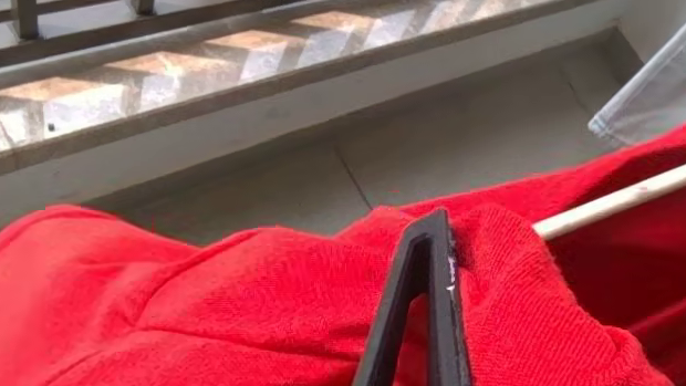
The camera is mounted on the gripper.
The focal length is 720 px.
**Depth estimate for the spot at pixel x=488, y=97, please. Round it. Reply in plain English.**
The spot at pixel x=488, y=97 sits 1.43 metres from the camera.

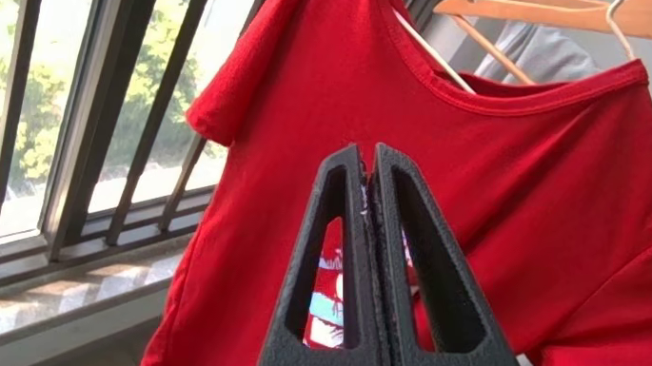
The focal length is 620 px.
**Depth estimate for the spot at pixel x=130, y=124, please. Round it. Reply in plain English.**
The spot at pixel x=130, y=124 sits 1.10 metres from the camera.

